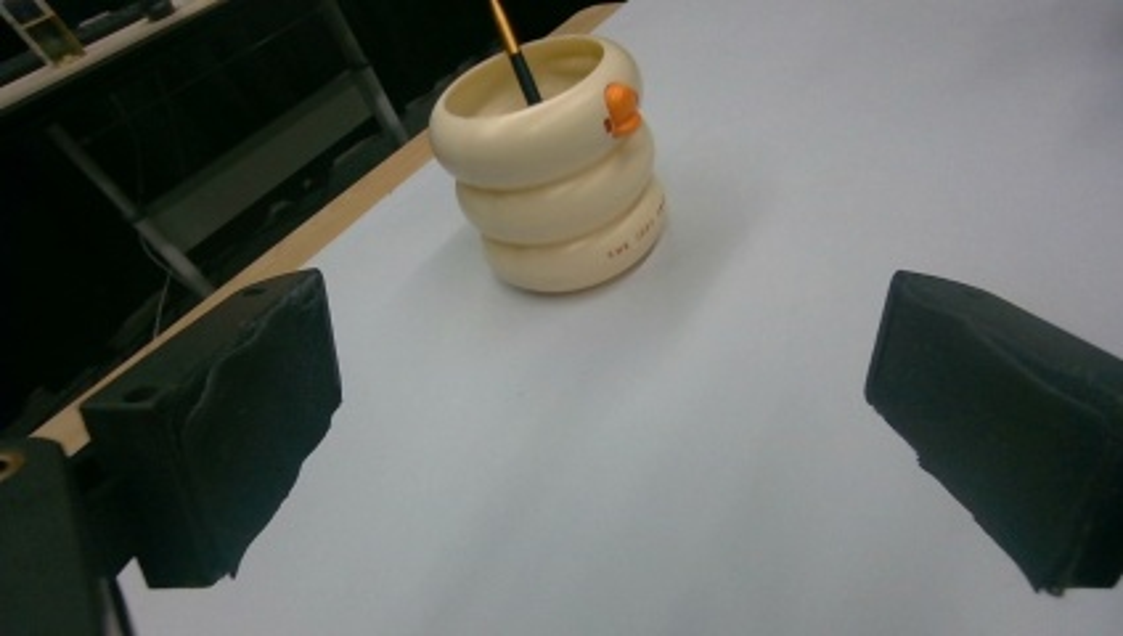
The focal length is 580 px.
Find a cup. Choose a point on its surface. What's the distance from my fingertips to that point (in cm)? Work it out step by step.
Where the fingertips would meet: at (586, 293), depth: about 10.8 cm
Cup: at (546, 162), depth: about 24.4 cm
Forward = object depth - fingertip depth = 24.4 - 10.8 = 13.6 cm
Right of the fingertips: about -1.1 cm
Down from the fingertips: about -6.1 cm
Distance = sqrt(forward^2 + right^2 + down^2) = sqrt(13.6^2 + (-1.1)^2 + (-6.1)^2) = 14.9 cm
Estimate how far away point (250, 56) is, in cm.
155.2
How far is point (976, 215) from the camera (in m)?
0.261
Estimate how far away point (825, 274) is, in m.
0.263
